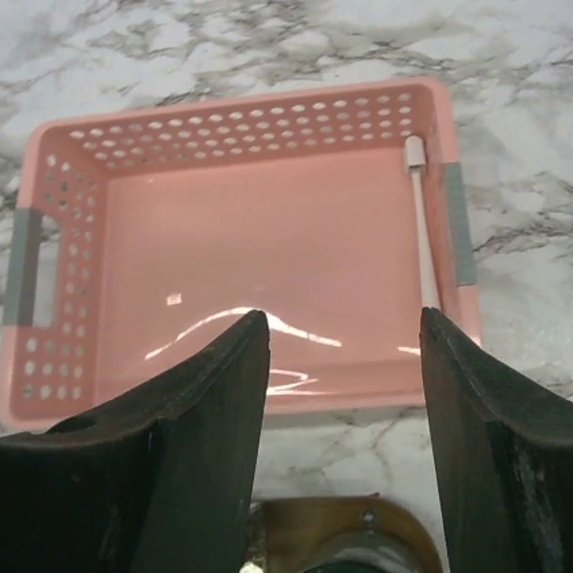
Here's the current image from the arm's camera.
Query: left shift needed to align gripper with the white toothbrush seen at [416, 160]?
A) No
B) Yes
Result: A)
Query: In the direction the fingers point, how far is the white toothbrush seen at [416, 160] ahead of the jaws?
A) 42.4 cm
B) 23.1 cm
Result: B)
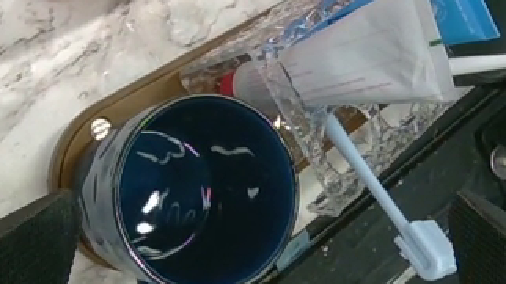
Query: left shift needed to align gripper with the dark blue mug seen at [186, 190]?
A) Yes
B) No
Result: A)
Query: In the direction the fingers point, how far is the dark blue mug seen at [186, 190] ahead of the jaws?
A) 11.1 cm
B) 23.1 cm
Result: A)
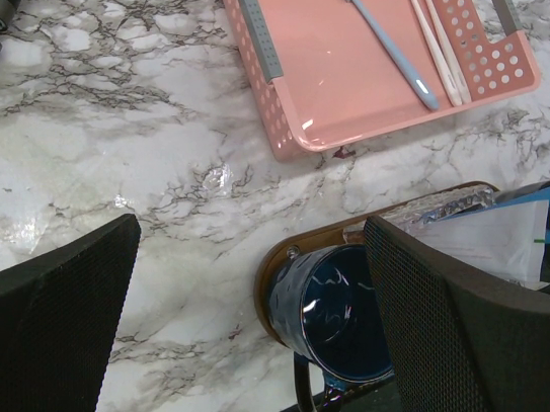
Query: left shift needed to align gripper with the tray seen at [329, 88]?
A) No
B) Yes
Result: A)
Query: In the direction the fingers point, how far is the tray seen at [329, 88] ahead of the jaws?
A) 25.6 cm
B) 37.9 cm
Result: A)
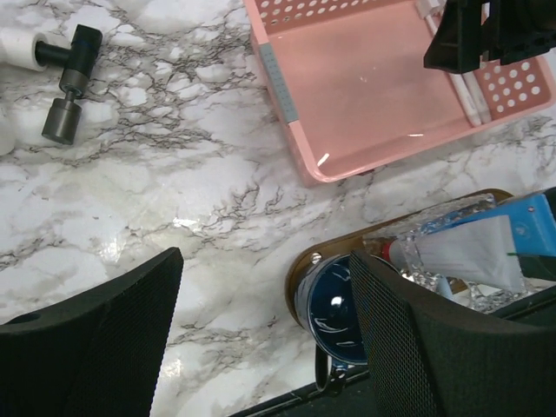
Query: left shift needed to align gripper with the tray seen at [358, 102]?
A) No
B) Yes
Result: A)
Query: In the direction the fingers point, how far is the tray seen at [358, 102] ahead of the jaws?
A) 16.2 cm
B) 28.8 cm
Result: B)
